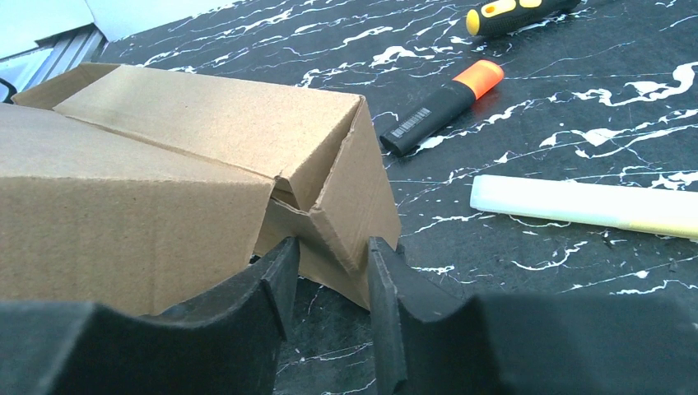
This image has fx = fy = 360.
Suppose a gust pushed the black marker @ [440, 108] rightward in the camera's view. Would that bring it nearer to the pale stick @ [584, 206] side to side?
Yes
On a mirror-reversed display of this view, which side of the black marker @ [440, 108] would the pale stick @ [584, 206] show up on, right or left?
Left
